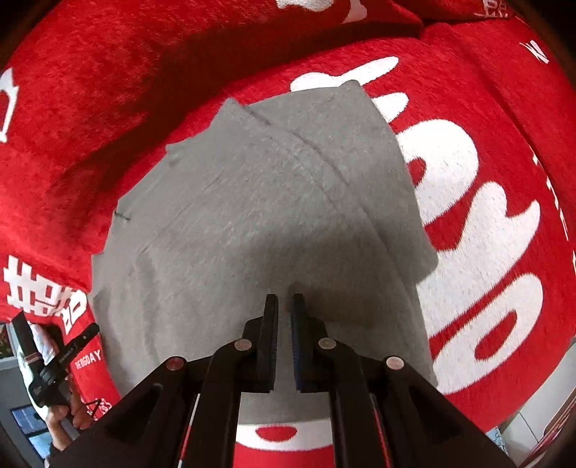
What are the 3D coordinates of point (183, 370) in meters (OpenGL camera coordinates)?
(-0.037, -0.047, -0.067)

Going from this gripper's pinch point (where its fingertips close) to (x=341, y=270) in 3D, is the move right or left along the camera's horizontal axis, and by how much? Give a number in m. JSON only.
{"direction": "right", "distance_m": 0.036}

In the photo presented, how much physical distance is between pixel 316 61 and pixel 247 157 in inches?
5.40

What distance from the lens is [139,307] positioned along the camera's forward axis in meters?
0.209

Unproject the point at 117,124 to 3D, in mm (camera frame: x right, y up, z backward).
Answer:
(-175, 127, -158)

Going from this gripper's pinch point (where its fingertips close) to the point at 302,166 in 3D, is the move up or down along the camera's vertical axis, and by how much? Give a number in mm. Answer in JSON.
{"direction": "up", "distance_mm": 95}

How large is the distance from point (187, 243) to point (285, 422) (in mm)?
177

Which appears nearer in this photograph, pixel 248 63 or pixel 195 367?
pixel 195 367

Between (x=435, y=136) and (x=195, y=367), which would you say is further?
(x=435, y=136)

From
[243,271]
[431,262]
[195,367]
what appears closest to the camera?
[195,367]

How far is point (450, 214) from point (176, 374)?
184 millimetres

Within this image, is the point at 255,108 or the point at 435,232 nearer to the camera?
the point at 435,232

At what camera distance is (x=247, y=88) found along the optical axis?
0.198m

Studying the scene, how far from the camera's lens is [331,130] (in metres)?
0.155

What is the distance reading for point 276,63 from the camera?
0.179 m

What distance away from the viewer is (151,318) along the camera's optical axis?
19.9 cm

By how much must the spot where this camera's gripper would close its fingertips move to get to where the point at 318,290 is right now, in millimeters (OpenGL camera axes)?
(22, 7, -13)

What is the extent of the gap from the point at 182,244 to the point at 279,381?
0.144 m

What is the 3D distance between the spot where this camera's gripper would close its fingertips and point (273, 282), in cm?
2.6

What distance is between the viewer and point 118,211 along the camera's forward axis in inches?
10.37

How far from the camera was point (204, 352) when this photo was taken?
16.8 cm

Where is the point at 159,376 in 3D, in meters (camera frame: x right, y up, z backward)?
(-0.046, -0.048, -0.062)

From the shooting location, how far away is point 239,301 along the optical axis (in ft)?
0.531

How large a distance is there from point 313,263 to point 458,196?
0.123 metres

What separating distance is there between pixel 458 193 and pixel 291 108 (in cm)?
15.5

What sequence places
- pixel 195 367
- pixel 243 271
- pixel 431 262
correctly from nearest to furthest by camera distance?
pixel 195 367
pixel 431 262
pixel 243 271

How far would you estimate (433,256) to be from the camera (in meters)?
0.127
